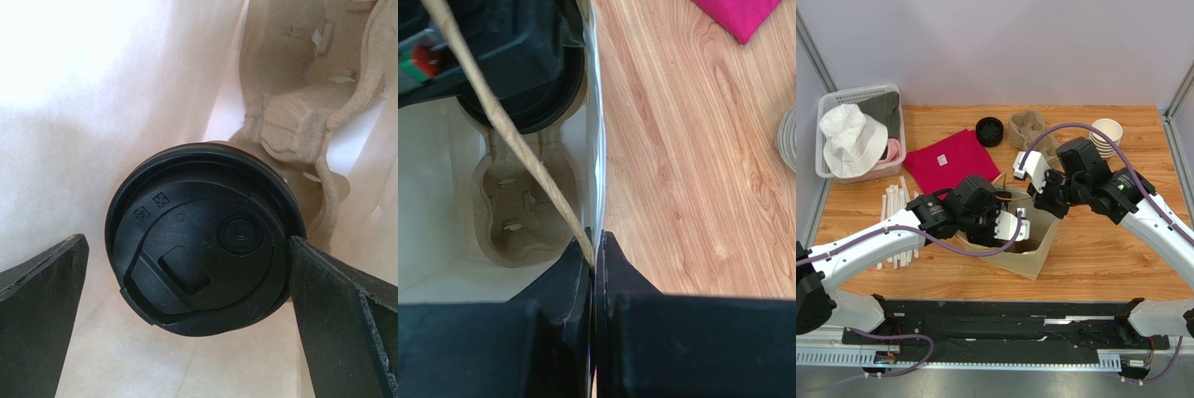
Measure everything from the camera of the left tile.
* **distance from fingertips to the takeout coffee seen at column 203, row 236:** 0.9cm
